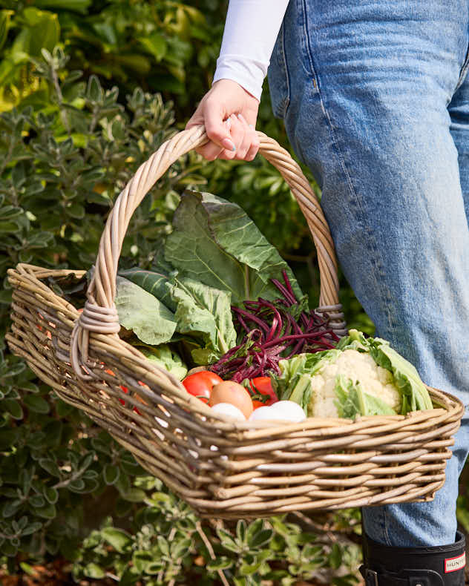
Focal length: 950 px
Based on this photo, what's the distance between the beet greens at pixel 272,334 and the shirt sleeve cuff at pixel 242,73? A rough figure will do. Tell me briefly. About 1 ft.
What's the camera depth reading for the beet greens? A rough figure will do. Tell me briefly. Close to 4 ft.
